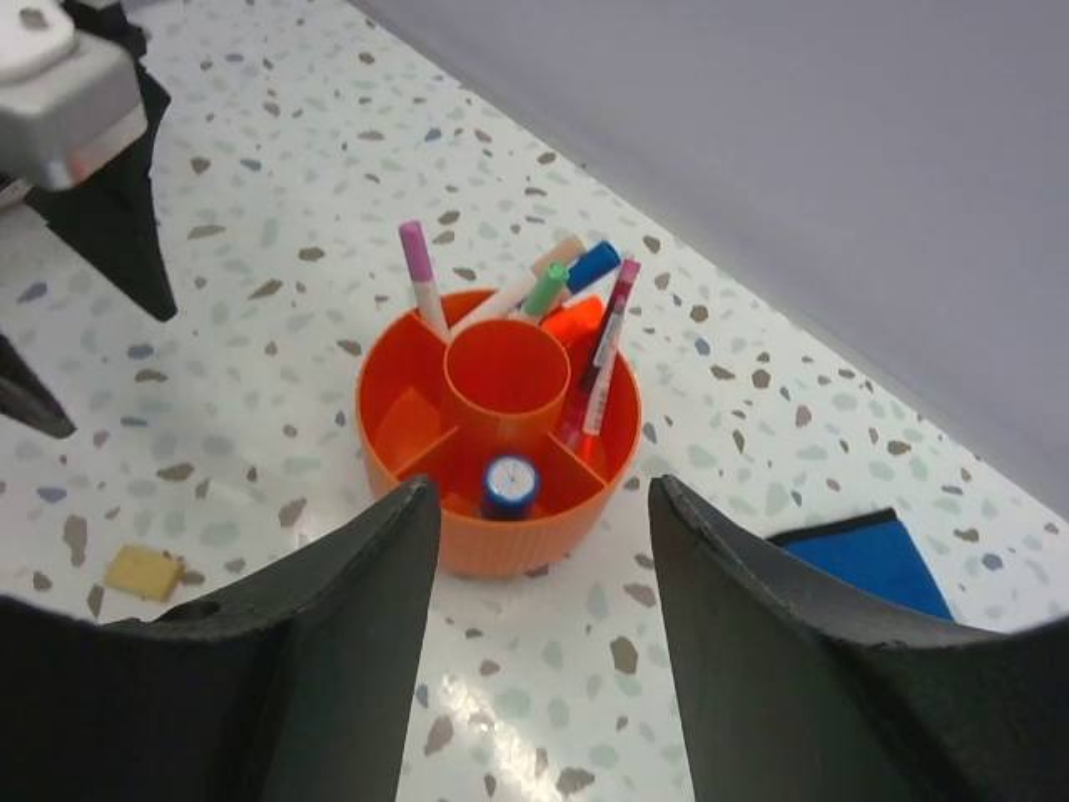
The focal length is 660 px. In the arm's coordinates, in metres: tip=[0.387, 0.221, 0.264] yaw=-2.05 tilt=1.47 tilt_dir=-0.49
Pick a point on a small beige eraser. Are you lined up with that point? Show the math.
Small beige eraser: at (142, 572)
Spot straight below the gripper: (479, 698)
Error right in the image ≈ -0.185 m
Error up in the image ≈ 0.055 m
Image right, in the arm's axes = (cos(yaw), sin(yaw)) = (cos(-2.05), sin(-2.05)) = (-0.461, -0.887)
Image up, in the arm's axes = (-sin(yaw), cos(yaw)) = (0.887, -0.461)
Move = error right · image right + error up · image up = -0.185 · (-0.461, -0.887) + 0.055 · (0.887, -0.461) = (0.134, 0.139) m
Goal = tip + move = (0.387, 0.221) + (0.134, 0.139) = (0.521, 0.360) m
Length of the move = √(0.134² + 0.139²) = 0.193 m
Lined up (within 0.02 m)? 0.193 ≥ 0.02, so no
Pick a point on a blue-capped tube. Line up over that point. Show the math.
Blue-capped tube: at (510, 485)
Spot straight below the gripper: (479, 698)
Error right in the image ≈ 0.004 m
Error up in the image ≈ 0.079 m
Image right, in the arm's axes = (cos(yaw), sin(yaw)) = (cos(-2.05), sin(-2.05)) = (-0.461, -0.887)
Image up, in the arm's axes = (-sin(yaw), cos(yaw)) = (0.887, -0.461)
Move = error right · image right + error up · image up = 0.004 · (-0.461, -0.887) + 0.079 · (0.887, -0.461) = (0.068, -0.040) m
Goal = tip + move = (0.387, 0.221) + (0.068, -0.040) = (0.455, 0.181) m
Length of the move = √(0.068² + (-0.040)²) = 0.079 m
Lined up already (within 0.02 m)? 0.079 ≥ 0.02, so no
